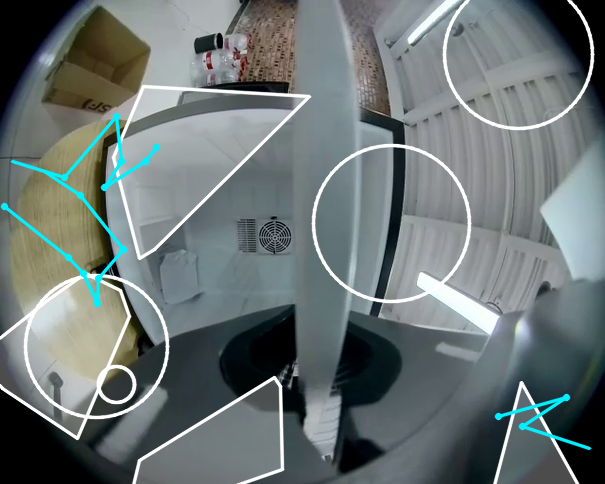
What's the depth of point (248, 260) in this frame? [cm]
About 36.9 centimetres.

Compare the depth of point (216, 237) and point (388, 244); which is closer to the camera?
Point (388, 244).

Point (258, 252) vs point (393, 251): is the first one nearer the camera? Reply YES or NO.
NO.

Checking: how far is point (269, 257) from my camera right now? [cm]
About 38.0 centimetres.

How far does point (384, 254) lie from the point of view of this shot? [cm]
About 22.3 centimetres.

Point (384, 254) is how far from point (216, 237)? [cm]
About 38.5 centimetres.

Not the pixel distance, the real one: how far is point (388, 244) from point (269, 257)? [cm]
About 29.0 centimetres.

